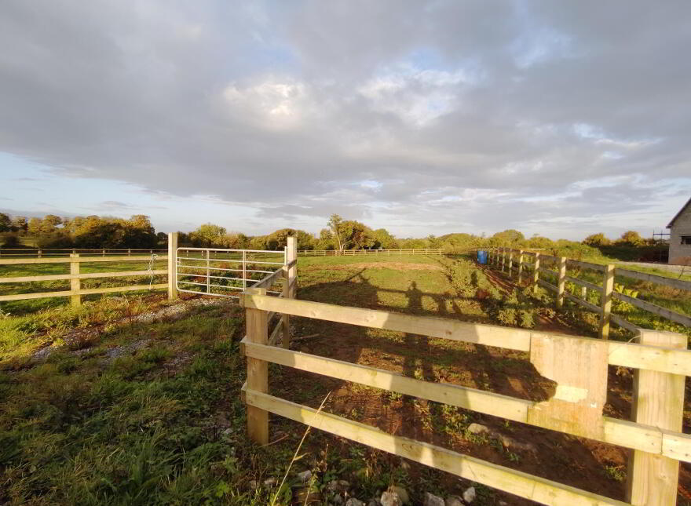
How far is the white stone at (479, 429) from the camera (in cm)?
297.5
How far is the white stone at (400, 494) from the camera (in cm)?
215.6
